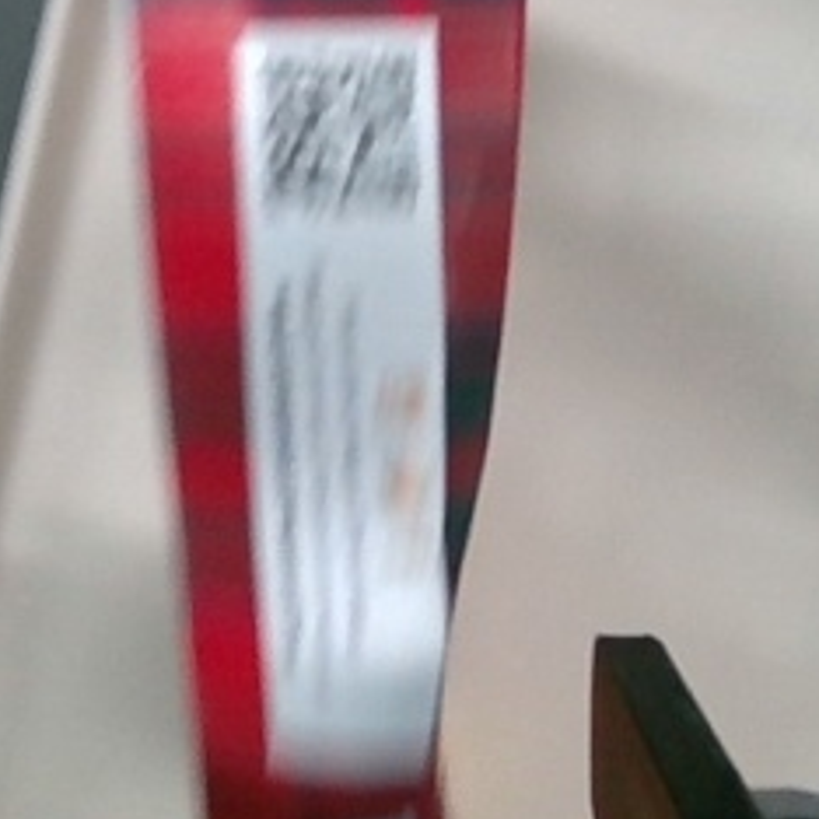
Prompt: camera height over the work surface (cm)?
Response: 23.9

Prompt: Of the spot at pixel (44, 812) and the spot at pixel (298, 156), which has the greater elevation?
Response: spot at pixel (298, 156)

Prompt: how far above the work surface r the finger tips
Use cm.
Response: 8.4

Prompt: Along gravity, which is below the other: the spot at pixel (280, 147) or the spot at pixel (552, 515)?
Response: spot at pixel (552, 515)

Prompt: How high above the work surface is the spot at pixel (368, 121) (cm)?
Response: 11.0

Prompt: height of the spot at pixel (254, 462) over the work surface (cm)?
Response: 10.8

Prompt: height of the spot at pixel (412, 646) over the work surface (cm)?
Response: 11.0

